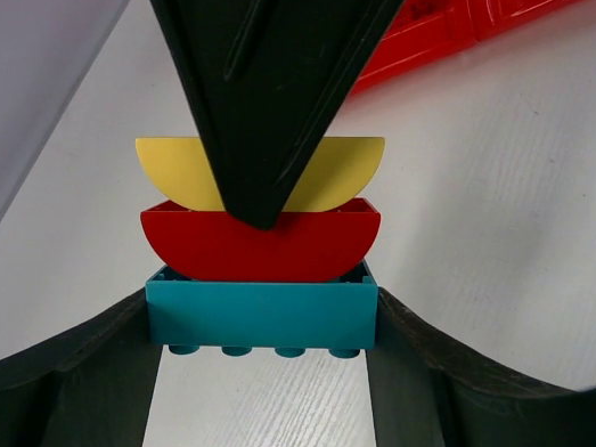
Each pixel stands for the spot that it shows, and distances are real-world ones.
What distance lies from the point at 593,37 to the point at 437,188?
143mm

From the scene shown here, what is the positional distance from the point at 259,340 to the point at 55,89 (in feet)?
1.510

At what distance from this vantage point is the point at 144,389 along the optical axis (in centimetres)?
12.1

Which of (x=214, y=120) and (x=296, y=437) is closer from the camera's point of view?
(x=214, y=120)

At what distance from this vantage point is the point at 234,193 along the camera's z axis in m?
0.105

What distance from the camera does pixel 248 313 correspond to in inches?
4.67

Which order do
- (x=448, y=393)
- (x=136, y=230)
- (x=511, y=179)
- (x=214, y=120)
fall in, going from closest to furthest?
1. (x=448, y=393)
2. (x=214, y=120)
3. (x=511, y=179)
4. (x=136, y=230)

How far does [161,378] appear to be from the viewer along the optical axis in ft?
1.026

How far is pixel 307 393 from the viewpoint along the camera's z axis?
0.280 m

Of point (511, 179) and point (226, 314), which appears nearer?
point (226, 314)

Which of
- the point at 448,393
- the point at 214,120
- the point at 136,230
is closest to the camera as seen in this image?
the point at 448,393

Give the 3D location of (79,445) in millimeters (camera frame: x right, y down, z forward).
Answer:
(-42, 43, 81)

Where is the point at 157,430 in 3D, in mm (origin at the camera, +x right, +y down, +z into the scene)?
(-98, 145, 300)

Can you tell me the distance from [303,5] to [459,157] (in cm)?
24.3

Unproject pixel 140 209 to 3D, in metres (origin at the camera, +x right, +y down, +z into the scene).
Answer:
(-0.133, -0.012, 0.371)

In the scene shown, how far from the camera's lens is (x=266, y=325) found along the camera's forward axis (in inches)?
4.70

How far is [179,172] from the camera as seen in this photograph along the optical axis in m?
0.112

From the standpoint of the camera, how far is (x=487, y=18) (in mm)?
294

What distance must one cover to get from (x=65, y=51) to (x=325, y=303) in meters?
0.477

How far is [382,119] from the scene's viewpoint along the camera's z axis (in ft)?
1.090

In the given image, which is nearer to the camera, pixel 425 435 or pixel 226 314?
pixel 425 435

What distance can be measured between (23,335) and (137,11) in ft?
1.105

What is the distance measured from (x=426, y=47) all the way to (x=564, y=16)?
101 millimetres
